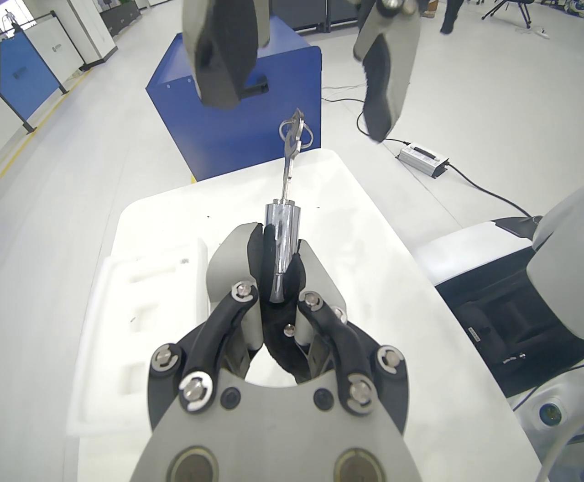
Input: What is the distance between the camera and point 455,80?
Output: 1895 millimeters
Input: What's the spatial distance between point 236,400 and point 200,384?
Output: 11 millimeters
Input: How far off is point 153,37 from whoever took this picture?
Output: 4532 millimeters
